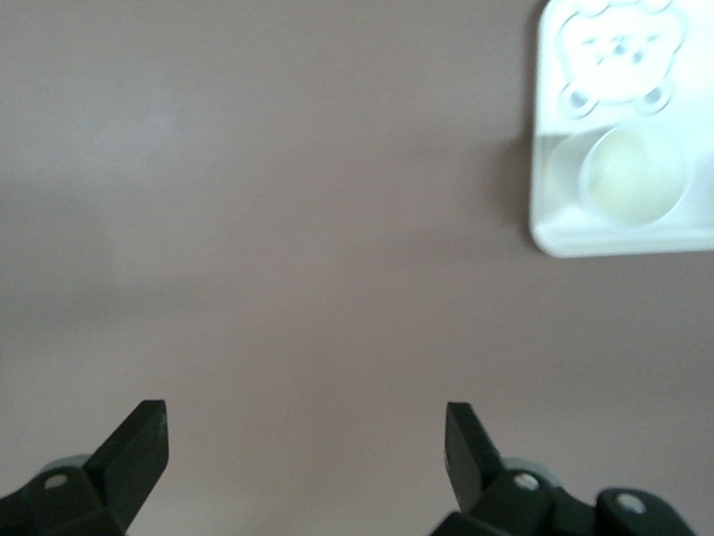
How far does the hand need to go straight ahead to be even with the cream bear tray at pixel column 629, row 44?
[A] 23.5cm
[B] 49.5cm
[A] 23.5cm
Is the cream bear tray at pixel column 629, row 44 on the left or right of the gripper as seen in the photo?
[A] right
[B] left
[A] right
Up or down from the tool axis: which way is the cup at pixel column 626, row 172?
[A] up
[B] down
[A] up
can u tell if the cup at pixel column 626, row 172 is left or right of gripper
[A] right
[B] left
[A] right
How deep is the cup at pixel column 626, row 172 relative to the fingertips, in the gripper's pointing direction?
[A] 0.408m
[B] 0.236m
[B] 0.236m
